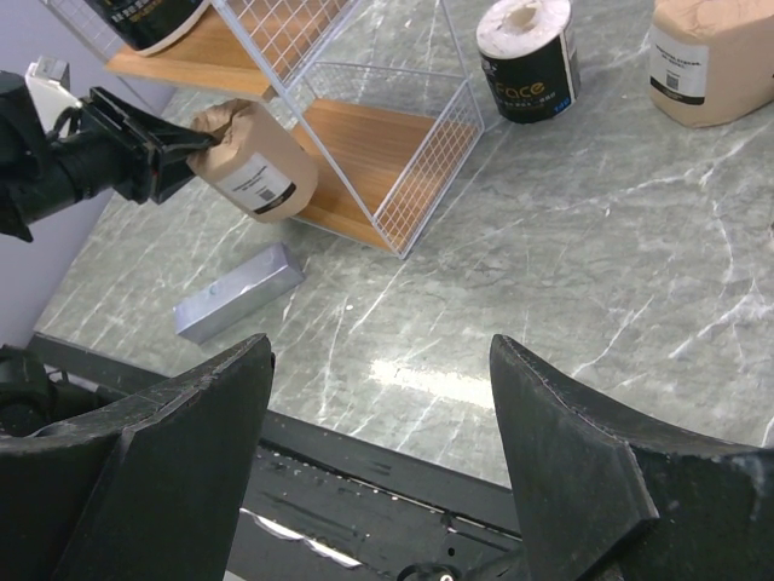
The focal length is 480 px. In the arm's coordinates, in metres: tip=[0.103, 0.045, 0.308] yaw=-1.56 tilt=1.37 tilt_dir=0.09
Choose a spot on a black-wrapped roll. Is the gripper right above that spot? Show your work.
Black-wrapped roll: at (149, 24)
Where the gripper would land: (538, 464)
Error right in the image ~ -0.256 m
Error up in the image ~ 0.361 m
Image right, in the arm's axes = (cos(yaw), sin(yaw)) = (cos(-1.56), sin(-1.56)) = (0.011, -1.000)
Image up, in the arm's axes = (-sin(yaw), cos(yaw)) = (1.000, 0.011)
Move = error right * image right + error up * image up = -0.256 * (0.011, -1.000) + 0.361 * (1.000, 0.011) = (0.358, 0.260) m
New position = tip + move = (0.103, 0.045) + (0.358, 0.260) = (0.461, 0.305) m
Distance to move = sqrt(0.358**2 + 0.260**2) = 0.442 m
Lined up (within 0.02 m)? 0.442 >= 0.02, so no
